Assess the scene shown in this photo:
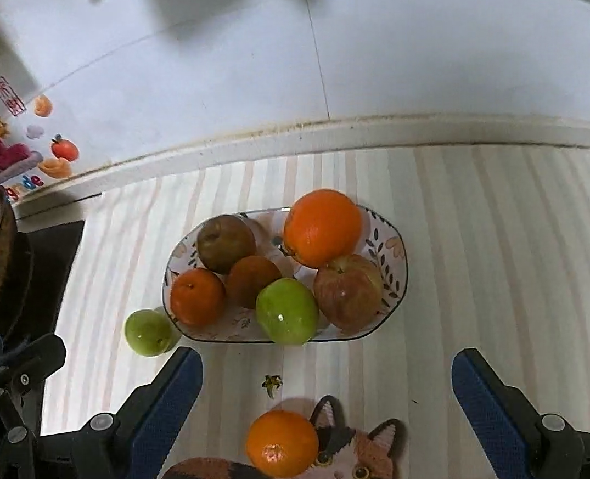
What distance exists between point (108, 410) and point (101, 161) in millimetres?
399

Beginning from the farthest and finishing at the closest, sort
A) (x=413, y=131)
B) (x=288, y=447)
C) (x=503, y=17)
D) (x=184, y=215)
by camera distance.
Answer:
1. (x=184, y=215)
2. (x=413, y=131)
3. (x=503, y=17)
4. (x=288, y=447)

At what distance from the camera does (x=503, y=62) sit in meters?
0.32

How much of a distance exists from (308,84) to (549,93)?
1.099 ft

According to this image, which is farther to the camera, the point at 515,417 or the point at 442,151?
the point at 442,151

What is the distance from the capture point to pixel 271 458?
0.797 feet

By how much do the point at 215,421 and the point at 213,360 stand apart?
0.07 metres

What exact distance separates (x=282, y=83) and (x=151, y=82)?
174 millimetres

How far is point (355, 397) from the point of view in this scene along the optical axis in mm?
300

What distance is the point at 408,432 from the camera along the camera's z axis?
0.27 meters

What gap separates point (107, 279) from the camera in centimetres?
44.9

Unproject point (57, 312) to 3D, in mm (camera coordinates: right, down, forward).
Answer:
(-387, 110, 441)

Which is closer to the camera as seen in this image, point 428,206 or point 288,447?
point 288,447

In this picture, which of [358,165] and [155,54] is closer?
[155,54]

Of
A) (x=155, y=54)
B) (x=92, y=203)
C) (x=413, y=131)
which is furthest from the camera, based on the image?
(x=92, y=203)

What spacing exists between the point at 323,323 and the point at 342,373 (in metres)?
0.05

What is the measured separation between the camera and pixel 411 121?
42.0cm

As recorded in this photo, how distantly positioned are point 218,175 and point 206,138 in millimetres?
60

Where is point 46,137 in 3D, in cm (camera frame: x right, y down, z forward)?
(-43.2, -17.9, 45.0)

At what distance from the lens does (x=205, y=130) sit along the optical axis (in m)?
0.47

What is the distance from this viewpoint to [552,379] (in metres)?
0.25

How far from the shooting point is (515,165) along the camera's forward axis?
0.40m

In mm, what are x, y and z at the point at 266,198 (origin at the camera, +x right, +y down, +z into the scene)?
(-39, -55, 454)
